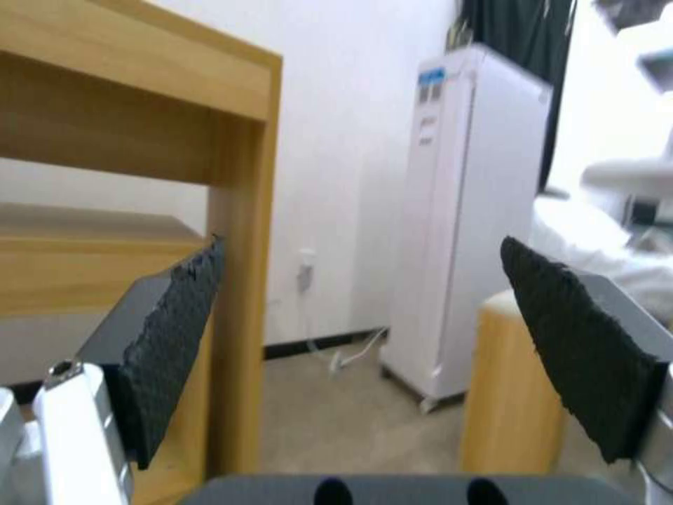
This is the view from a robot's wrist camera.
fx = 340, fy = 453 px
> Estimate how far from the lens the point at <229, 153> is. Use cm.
Roughly 77.3 cm
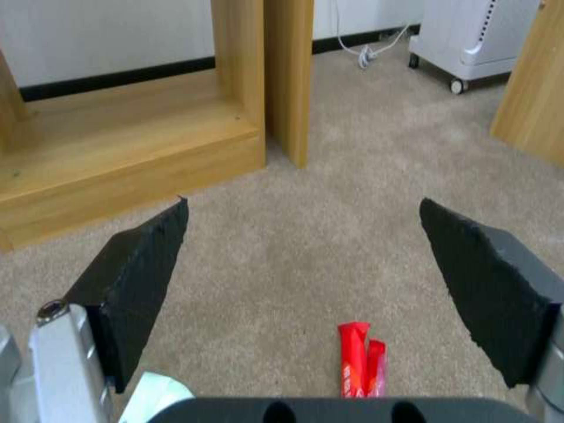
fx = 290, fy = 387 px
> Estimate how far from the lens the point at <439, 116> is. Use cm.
Roughly 97.6 cm
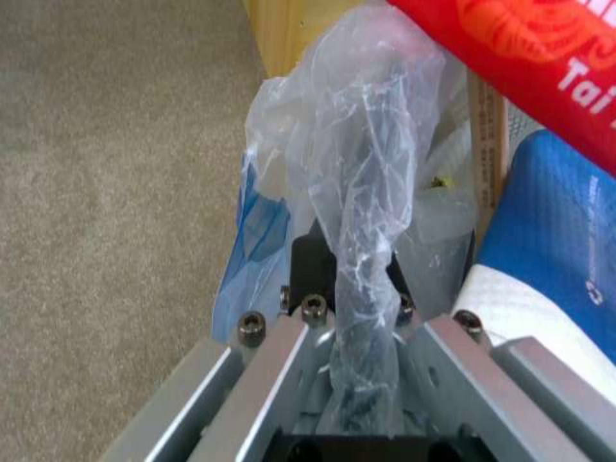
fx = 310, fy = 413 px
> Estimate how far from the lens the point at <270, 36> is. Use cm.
Roughly 52.0 cm
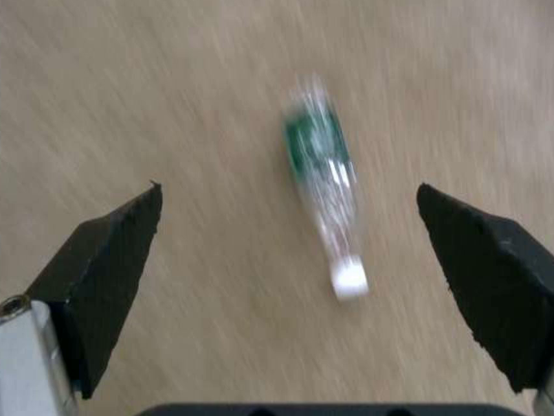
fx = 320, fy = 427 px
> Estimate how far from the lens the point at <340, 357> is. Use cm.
Roughly 30.8 cm
